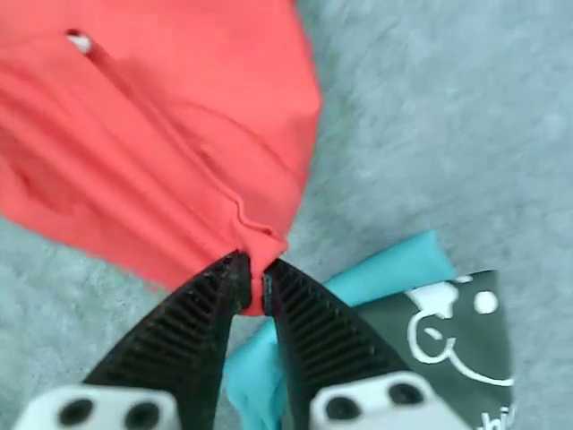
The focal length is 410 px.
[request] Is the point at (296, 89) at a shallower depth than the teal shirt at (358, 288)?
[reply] Yes
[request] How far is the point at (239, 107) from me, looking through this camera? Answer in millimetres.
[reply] 186 mm
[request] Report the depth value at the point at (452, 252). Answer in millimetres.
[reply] 266 mm
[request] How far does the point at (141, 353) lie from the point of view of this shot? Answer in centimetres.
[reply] 9.0 cm
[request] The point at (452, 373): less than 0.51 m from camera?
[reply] Yes
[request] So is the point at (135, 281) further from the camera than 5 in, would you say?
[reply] Yes
